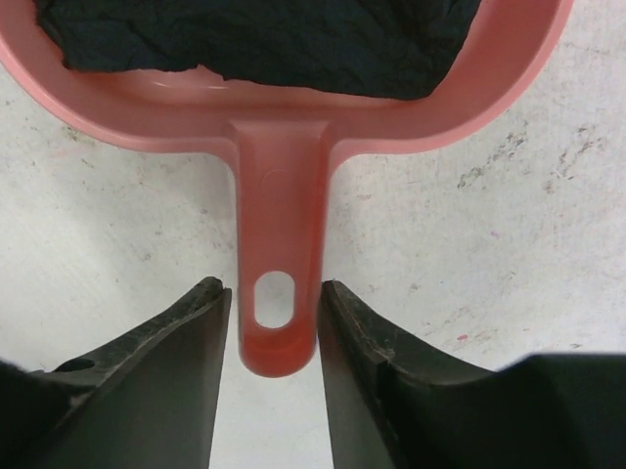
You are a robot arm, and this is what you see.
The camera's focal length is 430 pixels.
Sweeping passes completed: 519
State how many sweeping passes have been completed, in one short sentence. 519 sweeping passes have been completed.
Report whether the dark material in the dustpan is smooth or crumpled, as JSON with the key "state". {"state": "crumpled"}
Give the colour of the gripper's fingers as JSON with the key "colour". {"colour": "black"}
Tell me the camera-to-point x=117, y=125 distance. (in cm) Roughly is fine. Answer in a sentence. From the viewpoint of this photo, point x=117, y=125 is 11 centimetres away.
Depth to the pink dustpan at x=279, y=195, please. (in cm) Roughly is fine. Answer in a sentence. The pink dustpan at x=279, y=195 sits 12 centimetres from the camera.
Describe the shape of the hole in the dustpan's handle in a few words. An elongated rounded oval
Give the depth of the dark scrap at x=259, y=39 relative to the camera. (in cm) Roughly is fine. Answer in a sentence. In camera coordinates, the dark scrap at x=259, y=39 has a depth of 12 centimetres.
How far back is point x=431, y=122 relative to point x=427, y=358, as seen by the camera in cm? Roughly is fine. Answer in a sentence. How much farther point x=431, y=122 is than point x=427, y=358 from the camera: 4 centimetres.
